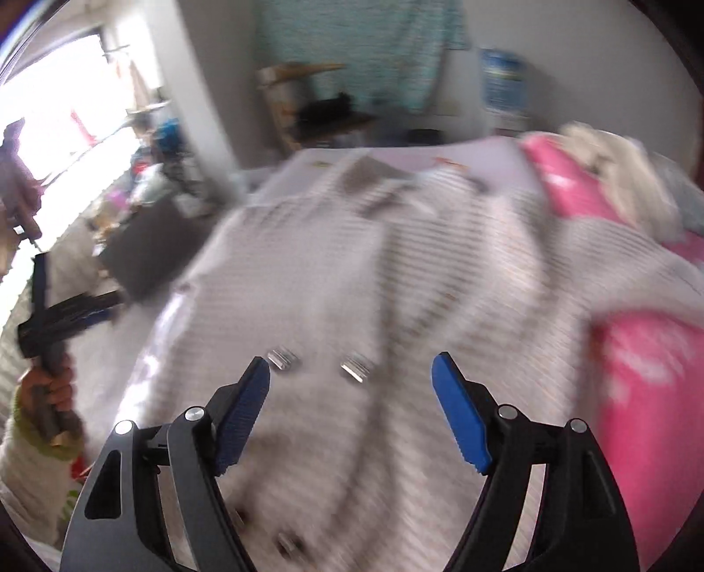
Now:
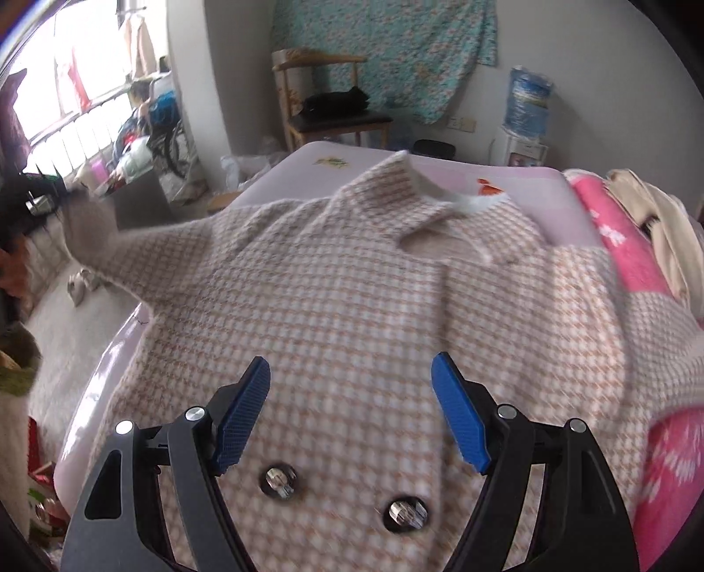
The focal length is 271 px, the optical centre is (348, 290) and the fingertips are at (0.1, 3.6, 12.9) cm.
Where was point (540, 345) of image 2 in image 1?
[464, 266]
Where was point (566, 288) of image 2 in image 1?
[494, 225]
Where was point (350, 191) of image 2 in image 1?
[326, 184]
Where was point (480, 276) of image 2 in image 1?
[422, 226]
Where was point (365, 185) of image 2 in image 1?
[341, 179]
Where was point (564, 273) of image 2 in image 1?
[490, 214]
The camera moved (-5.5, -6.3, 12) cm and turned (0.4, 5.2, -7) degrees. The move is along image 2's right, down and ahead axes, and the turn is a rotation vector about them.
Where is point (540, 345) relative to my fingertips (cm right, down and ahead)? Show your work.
Match in image 1: (464, 266)
Lens distortion: too large to triangulate
Depth by eye ≈ 19.0 cm
Right of the camera ≈ 16.7 cm
Down from the camera ≈ 4.7 cm
From the fingertips = (right, down, depth) - fingertips = (16.7, 4.7, 19.0) - (0.1, 3.6, 12.9) = (16.6, 1.1, 6.1) cm
Is that point where the fingertips would close? no
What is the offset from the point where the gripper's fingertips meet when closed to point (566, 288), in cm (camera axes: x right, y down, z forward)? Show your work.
Match in image 1: (494, 225)
Lens distortion: too large to triangulate
Depth by eye ≈ 22.2 cm
Right of the camera ≈ 23.5 cm
Down from the camera ≈ -0.2 cm
From the fingertips = (right, down, depth) - fingertips = (23.5, -0.2, 22.2) - (0.1, 3.6, 12.9) = (23.4, -3.8, 9.3) cm
Is that point where the fingertips would close? no
